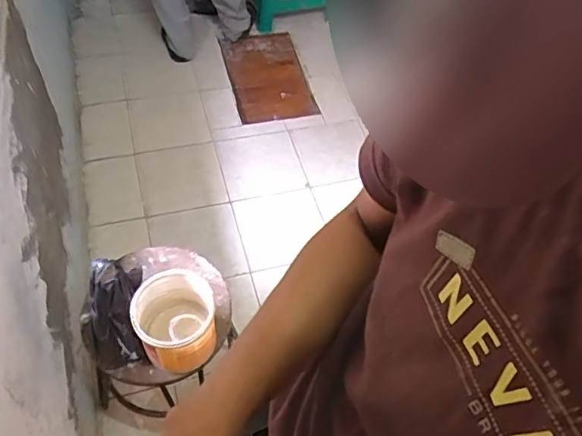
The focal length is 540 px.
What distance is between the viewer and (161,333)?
115.9cm

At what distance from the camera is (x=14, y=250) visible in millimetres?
1097

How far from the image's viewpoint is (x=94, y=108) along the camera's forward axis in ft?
7.015

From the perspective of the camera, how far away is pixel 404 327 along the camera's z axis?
306 mm

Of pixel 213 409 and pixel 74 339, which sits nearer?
pixel 213 409

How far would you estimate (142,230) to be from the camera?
183.8 centimetres

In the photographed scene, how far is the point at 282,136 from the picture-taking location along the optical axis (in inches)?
83.34

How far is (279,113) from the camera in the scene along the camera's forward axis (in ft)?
7.482

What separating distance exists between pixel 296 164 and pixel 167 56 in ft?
2.670

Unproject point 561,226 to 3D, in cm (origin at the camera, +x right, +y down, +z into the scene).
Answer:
(10.6, 0.3, 21.1)

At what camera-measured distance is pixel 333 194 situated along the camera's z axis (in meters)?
1.951

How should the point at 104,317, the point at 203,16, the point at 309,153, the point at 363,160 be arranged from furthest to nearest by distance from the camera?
1. the point at 203,16
2. the point at 309,153
3. the point at 104,317
4. the point at 363,160

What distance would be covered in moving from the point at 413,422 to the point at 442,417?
0.080 ft

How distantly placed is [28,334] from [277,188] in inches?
41.68

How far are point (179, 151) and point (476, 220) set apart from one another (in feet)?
6.192

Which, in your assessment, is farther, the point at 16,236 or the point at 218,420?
the point at 16,236

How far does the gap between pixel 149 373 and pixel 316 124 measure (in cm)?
129.2

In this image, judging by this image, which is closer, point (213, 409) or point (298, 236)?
point (213, 409)

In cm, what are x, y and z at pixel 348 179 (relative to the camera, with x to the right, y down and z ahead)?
(20.9, -14.2, 195.5)

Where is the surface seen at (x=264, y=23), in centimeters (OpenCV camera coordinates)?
(-12.4, -91.1, 251.5)

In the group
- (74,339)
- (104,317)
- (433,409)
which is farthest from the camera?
(74,339)

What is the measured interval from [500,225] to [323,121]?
1.928m

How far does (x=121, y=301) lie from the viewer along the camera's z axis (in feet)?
3.500
